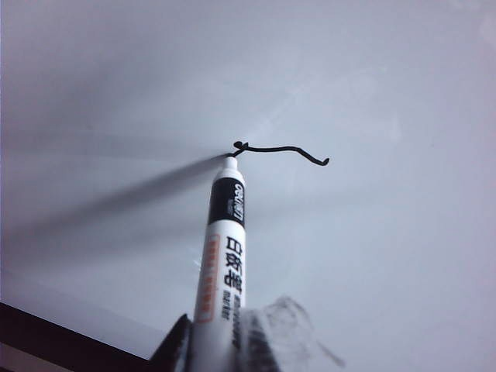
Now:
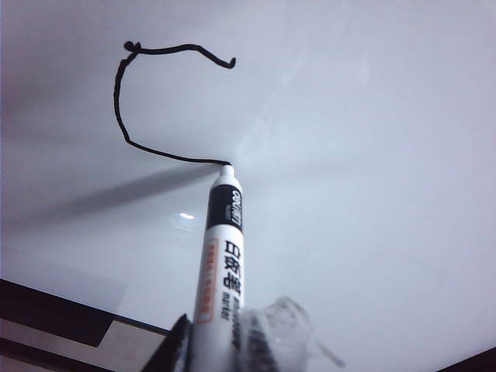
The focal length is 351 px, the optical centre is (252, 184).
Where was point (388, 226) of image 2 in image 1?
[450, 302]
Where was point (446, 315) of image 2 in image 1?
out of view
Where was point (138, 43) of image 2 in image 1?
[246, 143]
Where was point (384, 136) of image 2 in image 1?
[455, 226]
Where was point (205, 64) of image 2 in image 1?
[301, 161]
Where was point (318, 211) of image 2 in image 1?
[383, 284]
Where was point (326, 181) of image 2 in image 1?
[395, 259]
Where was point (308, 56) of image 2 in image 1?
[393, 161]
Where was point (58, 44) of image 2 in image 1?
[177, 138]
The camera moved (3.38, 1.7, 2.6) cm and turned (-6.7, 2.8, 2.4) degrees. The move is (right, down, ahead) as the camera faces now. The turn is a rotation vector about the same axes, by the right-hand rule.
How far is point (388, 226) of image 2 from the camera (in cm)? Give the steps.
In image 1: (450, 302)
Lens distortion: small
Without the rotation = (450, 302) rotated by (6.7, -2.8, -2.4) degrees = (426, 248)
Disparity in x = 426 - 388 = 38 px
Pixels from centre = 426 - 252 = 174 px
Depth = (focal length × move right - pixels from centre × move ahead) / disparity = (351 × 3.38 - 174 × 2.6) / 38 = (1186.38 - 452.4) / 38 = 733.98 / 38 = 19.3 cm
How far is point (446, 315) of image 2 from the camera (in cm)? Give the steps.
In image 1: out of view, so can't triangulate
Depth by eye ≈ 25.3 cm
